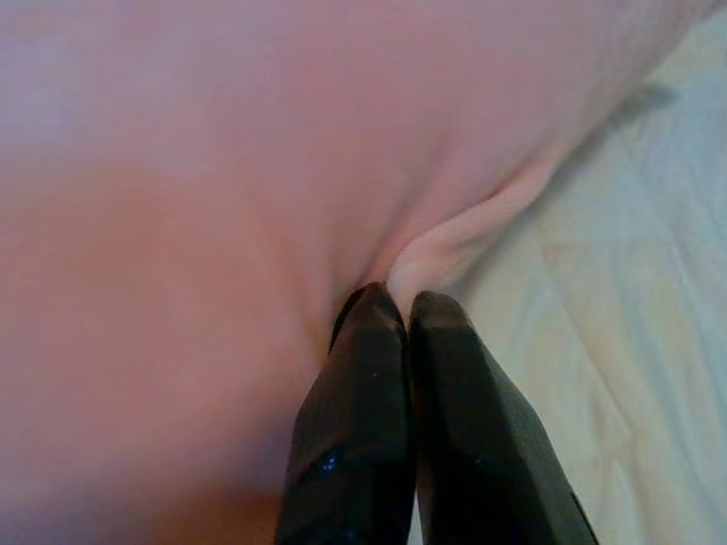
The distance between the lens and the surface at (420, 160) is 4.1 inches.
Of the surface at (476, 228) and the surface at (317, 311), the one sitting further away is the surface at (476, 228).
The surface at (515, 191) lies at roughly 4.9 inches from the camera.
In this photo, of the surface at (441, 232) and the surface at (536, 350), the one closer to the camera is the surface at (441, 232).
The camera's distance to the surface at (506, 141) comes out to 4.7 inches.
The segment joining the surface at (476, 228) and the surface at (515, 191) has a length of 0.9 inches.
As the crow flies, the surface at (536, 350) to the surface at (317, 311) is 5.1 inches.
